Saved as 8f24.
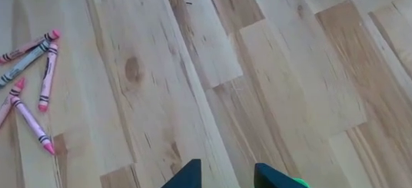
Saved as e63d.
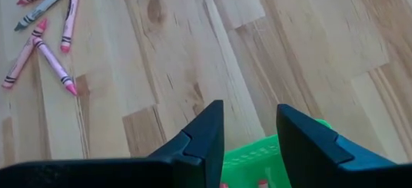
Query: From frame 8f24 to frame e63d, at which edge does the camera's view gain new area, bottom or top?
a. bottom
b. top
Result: a
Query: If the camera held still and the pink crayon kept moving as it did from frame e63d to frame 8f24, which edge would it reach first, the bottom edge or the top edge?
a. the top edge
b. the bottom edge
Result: b
